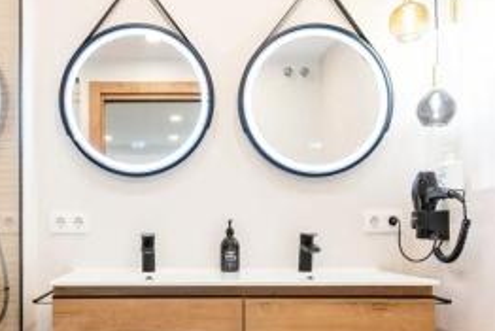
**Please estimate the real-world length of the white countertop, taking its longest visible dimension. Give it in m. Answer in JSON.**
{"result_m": 1.25}

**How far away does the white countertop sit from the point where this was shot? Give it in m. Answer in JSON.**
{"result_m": 1.86}

